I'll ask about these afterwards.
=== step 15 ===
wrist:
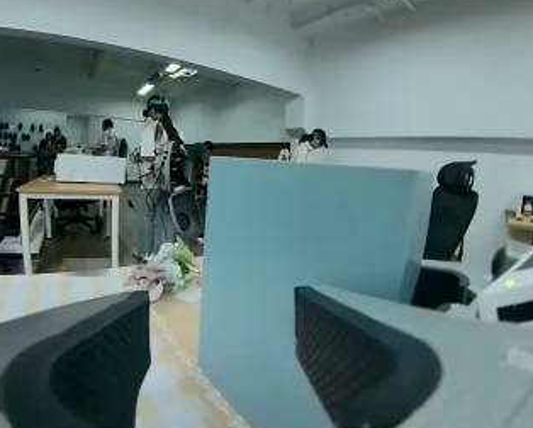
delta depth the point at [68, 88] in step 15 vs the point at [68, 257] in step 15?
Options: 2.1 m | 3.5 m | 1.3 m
2.1 m
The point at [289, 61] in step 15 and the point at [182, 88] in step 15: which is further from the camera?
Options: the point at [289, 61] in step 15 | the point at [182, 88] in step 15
the point at [182, 88] in step 15
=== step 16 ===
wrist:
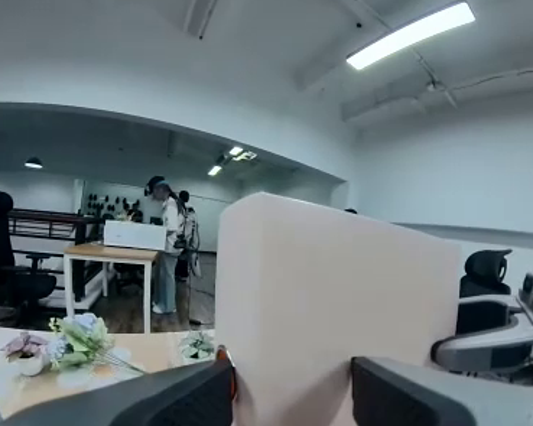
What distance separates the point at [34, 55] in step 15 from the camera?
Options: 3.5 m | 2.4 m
3.5 m
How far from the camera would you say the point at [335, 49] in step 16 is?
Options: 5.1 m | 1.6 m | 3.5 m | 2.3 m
2.3 m
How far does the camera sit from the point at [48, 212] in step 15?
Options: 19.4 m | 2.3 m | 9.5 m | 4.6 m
2.3 m
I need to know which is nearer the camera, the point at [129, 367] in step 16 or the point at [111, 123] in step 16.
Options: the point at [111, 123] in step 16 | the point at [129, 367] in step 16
the point at [129, 367] in step 16
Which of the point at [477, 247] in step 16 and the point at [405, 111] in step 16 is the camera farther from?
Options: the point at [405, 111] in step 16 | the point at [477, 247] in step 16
the point at [405, 111] in step 16
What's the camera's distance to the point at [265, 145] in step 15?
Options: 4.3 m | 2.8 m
4.3 m
